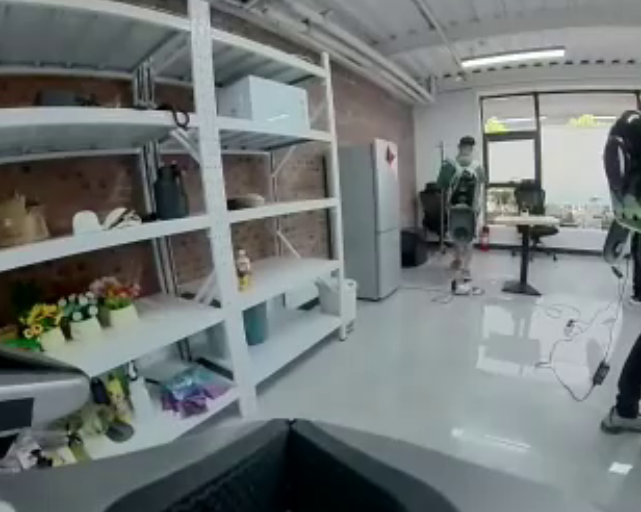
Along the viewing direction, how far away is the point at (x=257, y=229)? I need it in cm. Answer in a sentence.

The point at (x=257, y=229) lies at roughly 233.9 cm from the camera.

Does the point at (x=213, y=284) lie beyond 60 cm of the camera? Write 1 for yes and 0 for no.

1

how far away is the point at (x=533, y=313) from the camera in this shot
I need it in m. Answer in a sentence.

Looking through the camera, the point at (x=533, y=313) is about 2.386 m away.

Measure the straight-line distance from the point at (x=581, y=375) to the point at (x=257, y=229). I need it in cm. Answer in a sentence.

From the point at (x=581, y=375) to the point at (x=257, y=229) it is 234.3 cm.

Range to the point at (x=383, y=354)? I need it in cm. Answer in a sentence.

From where the picture was taken, the point at (x=383, y=354) is about 197.5 cm away.

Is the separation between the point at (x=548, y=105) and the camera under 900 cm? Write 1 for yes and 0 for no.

1

